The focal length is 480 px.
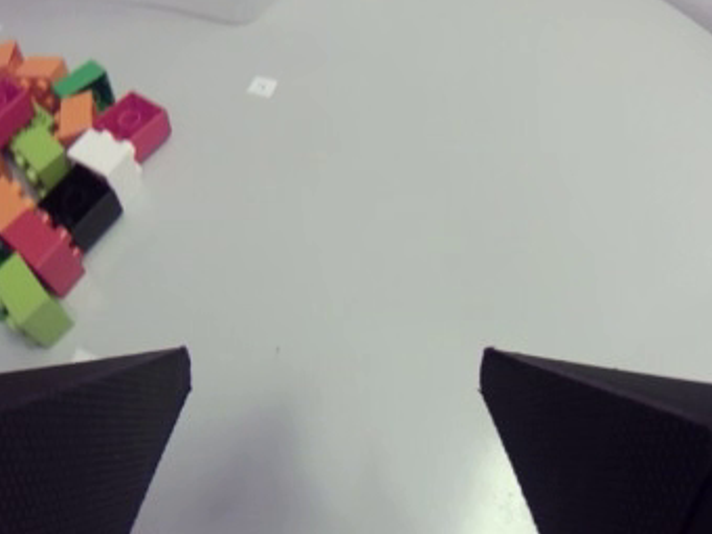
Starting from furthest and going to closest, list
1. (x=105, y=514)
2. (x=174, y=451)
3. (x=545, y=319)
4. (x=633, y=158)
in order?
(x=633, y=158) > (x=545, y=319) > (x=174, y=451) > (x=105, y=514)

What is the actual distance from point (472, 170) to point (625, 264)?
0.359 feet

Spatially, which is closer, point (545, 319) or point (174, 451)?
point (174, 451)

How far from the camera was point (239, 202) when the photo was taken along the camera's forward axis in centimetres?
24.0

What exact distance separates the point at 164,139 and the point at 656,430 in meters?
0.263

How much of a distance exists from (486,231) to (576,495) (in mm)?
196

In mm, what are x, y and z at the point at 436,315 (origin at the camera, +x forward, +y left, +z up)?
(224, -38, -23)

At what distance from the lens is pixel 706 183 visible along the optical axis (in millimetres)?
302

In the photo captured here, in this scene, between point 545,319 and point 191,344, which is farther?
point 545,319

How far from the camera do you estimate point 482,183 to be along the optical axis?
10.46 inches

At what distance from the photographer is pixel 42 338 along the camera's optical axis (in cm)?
18.1

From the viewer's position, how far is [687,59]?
15.74 inches

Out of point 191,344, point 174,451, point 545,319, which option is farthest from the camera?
point 545,319

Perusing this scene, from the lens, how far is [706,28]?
49.7cm

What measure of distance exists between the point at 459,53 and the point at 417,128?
9.6cm

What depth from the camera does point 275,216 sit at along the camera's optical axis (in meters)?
0.238

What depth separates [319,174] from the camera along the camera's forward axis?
10.01 inches

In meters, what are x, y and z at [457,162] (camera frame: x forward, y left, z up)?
(0.271, -0.060, 0.061)

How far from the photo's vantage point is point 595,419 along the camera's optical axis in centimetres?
6.4

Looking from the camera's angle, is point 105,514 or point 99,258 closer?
point 105,514

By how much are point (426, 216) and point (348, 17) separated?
18.7 cm

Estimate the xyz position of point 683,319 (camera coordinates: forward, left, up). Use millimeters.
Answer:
(239, -199, -35)

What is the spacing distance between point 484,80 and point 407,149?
9.8cm
